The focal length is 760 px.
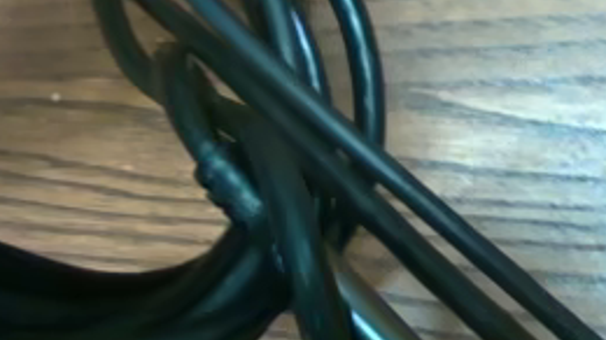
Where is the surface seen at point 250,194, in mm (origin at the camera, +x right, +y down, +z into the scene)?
(-7, 4, 115)

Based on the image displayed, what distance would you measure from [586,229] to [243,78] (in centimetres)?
8.1

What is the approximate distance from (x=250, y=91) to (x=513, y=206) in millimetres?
70

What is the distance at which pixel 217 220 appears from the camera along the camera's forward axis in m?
0.173

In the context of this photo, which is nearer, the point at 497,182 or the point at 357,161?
the point at 357,161

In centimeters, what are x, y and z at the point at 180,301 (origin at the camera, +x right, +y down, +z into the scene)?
(-1.7, 1.8, 10.7)

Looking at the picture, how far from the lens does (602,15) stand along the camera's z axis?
0.518ft

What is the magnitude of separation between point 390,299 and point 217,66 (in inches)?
2.69

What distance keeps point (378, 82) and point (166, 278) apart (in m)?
0.054

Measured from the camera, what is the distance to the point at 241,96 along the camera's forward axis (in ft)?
0.381

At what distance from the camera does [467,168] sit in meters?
0.160

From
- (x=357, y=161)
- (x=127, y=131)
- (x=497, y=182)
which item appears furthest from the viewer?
(x=127, y=131)

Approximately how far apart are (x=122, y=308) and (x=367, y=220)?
38 millimetres

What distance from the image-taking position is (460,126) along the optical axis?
0.162m

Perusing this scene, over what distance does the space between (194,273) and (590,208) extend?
86 millimetres

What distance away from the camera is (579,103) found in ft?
0.512

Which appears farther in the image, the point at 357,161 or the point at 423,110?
the point at 423,110

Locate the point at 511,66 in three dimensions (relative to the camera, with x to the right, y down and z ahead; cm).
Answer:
(4.6, -2.3, 16.1)

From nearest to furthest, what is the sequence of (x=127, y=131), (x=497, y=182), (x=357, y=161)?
(x=357, y=161), (x=497, y=182), (x=127, y=131)

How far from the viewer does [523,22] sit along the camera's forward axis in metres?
0.162

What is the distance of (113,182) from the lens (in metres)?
0.182

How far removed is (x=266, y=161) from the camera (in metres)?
0.112
